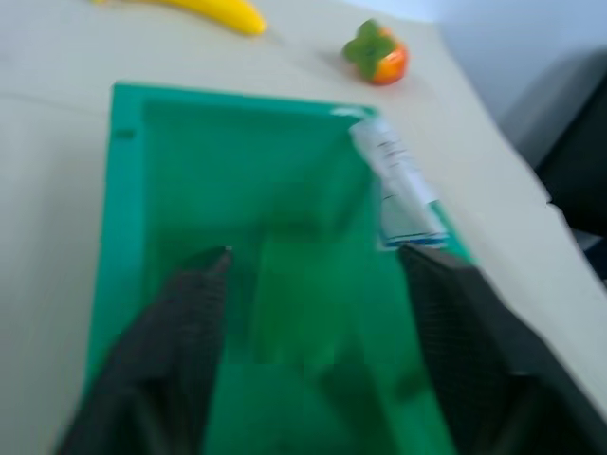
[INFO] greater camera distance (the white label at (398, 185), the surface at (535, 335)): The white label at (398, 185)
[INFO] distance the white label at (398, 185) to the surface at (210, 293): 10.6 cm
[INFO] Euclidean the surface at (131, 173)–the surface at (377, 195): 10.4 cm
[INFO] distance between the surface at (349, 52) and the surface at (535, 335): 40.6 cm
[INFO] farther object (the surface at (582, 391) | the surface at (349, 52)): The surface at (349, 52)
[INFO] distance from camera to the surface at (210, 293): 8.5 cm
